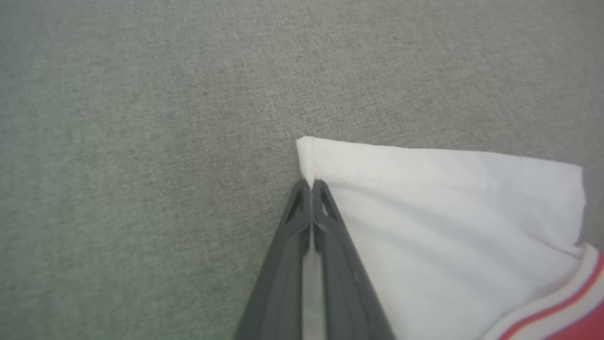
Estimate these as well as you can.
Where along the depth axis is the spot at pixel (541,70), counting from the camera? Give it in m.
The spot at pixel (541,70) appears at a camera distance of 0.143 m.

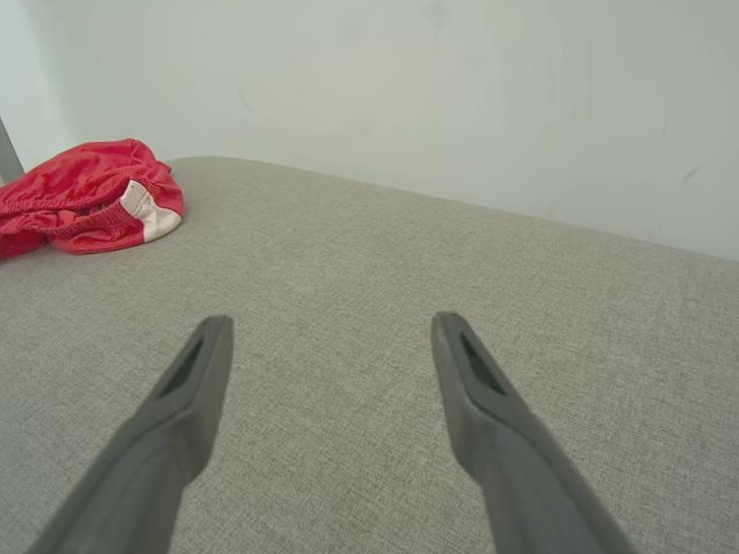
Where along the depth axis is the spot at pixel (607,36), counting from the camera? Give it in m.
The spot at pixel (607,36) appears at a camera distance of 0.478 m.

